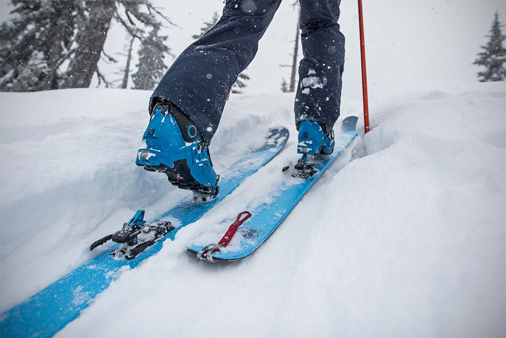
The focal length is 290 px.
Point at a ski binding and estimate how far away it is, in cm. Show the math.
Position in the image: (135, 236)
Endpoints: (89, 249), (169, 223)
Size in pixels = sqrt((169 - 89)**2 + (249 - 223)**2) = 84 px
Real size ~ 22.8 cm
Depth = focal length * real size / size in pixels = 290 * 22.8 / 84 = 78.7 cm
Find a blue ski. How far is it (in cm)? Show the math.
Position in the image: (274, 208)
Endpoints: (210, 261), (356, 132)
Size in pixels = sqrt((356 - 210)**2 + (261 - 132)**2) = 195 px
Real size ~ 62.6 cm
Depth = focal length * real size / size in pixels = 290 * 62.6 / 195 = 93.1 cm
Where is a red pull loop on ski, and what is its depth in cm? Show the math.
Position in the image: (224, 239)
Endpoints: (200, 259), (250, 212)
Size in pixels = sqrt((250 - 200)**2 + (259 - 212)**2) = 69 px
Real size ~ 18.2 cm
Depth = focal length * real size / size in pixels = 290 * 18.2 / 69 = 76.5 cm
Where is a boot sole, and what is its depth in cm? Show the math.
Position in the image: (182, 177)
Endpoints: (137, 164), (217, 192)
Size in pixels = sqrt((217 - 137)**2 + (192 - 164)**2) = 85 px
Real size ~ 25.6 cm
Depth = focal length * real size / size in pixels = 290 * 25.6 / 85 = 87.3 cm
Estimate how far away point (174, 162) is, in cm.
82.7
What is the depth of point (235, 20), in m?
0.952
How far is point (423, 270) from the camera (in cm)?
49.0
